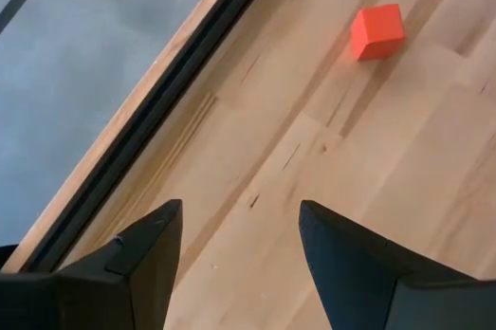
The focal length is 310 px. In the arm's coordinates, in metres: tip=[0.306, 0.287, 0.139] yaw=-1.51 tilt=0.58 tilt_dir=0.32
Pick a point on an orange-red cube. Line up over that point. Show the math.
Orange-red cube: pixel (377, 31)
Going straight down, the gripper lands at: (262, 222)
Gap right in the picture ≈ 0.096 m
Gap up in the picture ≈ 0.145 m
Picture right, in the arm's axes = (cos(yaw), sin(yaw)) = (cos(-1.51), sin(-1.51)) = (0.061, -0.998)
Picture up, in the arm's axes = (-sin(yaw), cos(yaw)) = (0.998, 0.061)
Move = gap right × picture right + gap up × picture up = 0.096 × (0.061, -0.998) + 0.145 × (0.998, 0.061) = (0.151, -0.087) m
Target = tip + move = (0.306, 0.287) + (0.151, -0.087) = (0.457, 0.200) m
Distance to move = √(0.151² + (-0.087)²) = 0.174 m
Lined up before the move (within 0.02 m)? 0.174 ≥ 0.02, so no
